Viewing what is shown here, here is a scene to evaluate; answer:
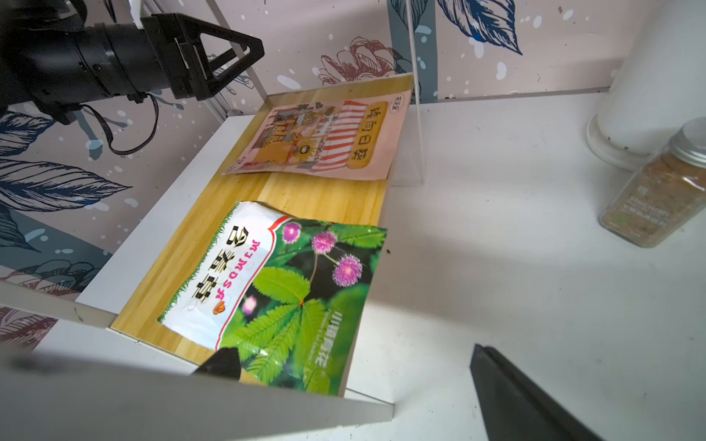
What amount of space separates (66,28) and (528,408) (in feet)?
1.306

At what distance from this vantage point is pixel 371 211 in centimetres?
17.7

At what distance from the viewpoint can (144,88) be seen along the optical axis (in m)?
0.256

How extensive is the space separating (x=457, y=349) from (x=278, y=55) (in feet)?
2.151

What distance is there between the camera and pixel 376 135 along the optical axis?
0.221 meters

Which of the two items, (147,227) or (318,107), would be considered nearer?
(318,107)

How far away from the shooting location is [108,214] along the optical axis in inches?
22.32

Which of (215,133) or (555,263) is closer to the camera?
(555,263)

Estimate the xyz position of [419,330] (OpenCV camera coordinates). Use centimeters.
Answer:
(7.4, 11.8, 27.9)

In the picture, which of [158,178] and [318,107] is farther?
[158,178]

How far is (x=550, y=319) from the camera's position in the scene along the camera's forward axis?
0.251m

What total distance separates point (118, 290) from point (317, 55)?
596mm

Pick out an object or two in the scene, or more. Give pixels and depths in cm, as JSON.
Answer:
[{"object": "pink striped packet", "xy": [325, 137], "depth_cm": 24.3}]

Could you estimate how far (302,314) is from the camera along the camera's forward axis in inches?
5.77

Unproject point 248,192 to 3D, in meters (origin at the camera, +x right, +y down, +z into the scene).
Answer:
(-0.100, -0.023, 0.235)

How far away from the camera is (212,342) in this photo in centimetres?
15.4

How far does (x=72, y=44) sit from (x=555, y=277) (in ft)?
1.685

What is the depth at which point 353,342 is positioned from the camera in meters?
0.133
